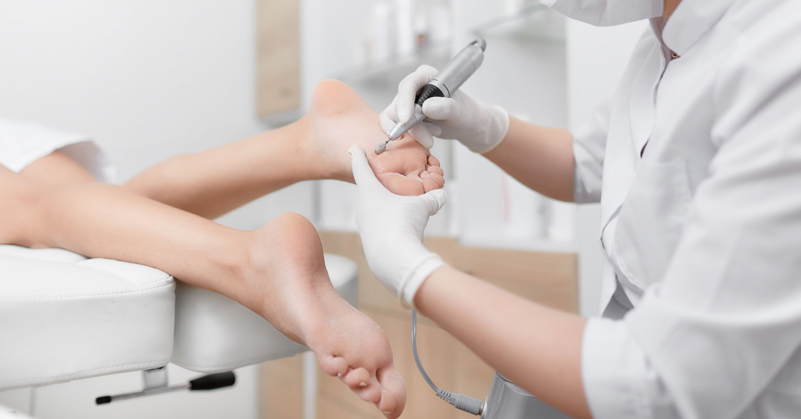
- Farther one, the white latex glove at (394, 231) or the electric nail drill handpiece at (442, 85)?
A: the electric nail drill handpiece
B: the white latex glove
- A: the electric nail drill handpiece
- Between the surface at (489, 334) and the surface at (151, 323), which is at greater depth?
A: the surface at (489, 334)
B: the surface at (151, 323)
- B: the surface at (151, 323)
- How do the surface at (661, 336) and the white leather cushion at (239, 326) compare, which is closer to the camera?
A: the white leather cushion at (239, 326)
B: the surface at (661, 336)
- B: the surface at (661, 336)
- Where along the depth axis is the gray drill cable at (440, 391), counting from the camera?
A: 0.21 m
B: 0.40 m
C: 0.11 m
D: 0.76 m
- D: 0.76 m
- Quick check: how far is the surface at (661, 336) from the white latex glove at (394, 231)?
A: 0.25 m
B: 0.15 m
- A: 0.25 m
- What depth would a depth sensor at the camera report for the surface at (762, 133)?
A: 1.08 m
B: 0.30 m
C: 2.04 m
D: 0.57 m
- D: 0.57 m
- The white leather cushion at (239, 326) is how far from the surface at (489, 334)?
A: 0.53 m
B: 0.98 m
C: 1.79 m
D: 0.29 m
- D: 0.29 m
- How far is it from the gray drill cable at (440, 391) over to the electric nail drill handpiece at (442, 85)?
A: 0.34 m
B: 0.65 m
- A: 0.34 m
